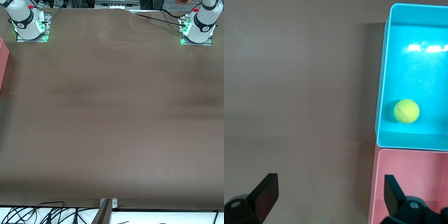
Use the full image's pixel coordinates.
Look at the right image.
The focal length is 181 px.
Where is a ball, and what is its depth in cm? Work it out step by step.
Location: (407, 110)
Edge pixels: (393, 111), (419, 111)
Size in the image = 419 - 393 = 26 px
Physical size ≈ 6.6 cm
Distance from the camera = focal length · physical size / size in the image = 181 · 6.6 / 26 = 45.9 cm
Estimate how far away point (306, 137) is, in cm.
54.0
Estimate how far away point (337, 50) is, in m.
0.487
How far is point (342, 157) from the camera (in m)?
0.552
